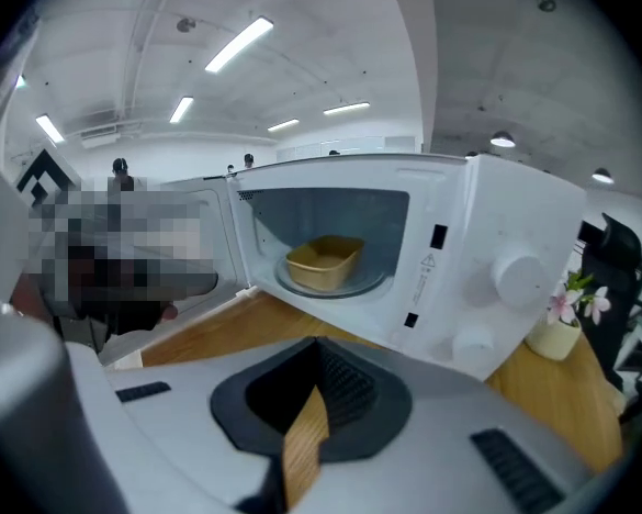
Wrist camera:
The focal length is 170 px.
Please give distance of the surface at column 323, row 271 from the surface at column 183, row 332. Report lengths in millimetres. Roughly is fine.

approximately 285 millimetres

Distance of the surface at column 396, row 311 from the lens? Report lengths in millimetres. Roughly is fine.

approximately 182 millimetres

Tell me the distance from the viewpoint to the surface at column 255, row 115. Report lengths in millimetres. Roughly is fine.

approximately 4456 millimetres

